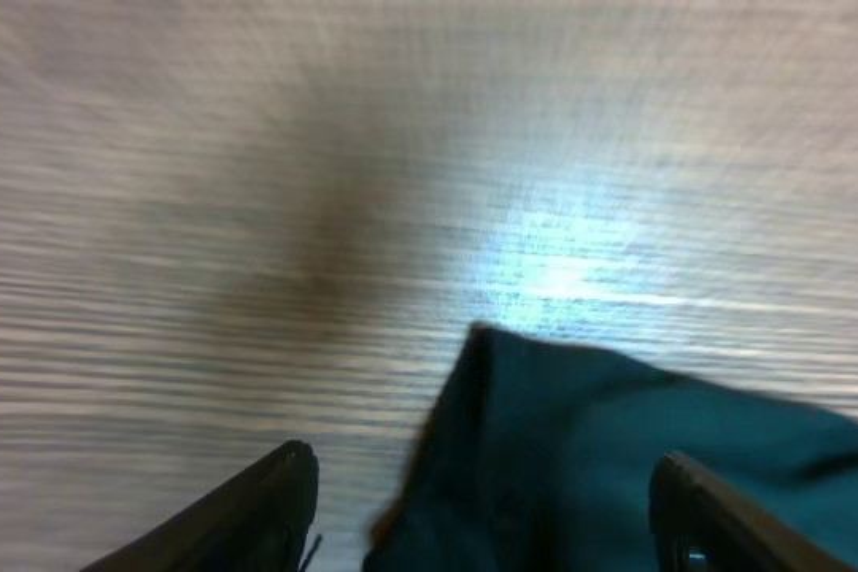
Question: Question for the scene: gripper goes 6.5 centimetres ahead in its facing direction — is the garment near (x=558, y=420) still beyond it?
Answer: no

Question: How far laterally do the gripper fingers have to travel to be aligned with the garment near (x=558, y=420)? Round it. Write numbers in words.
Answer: two centimetres right

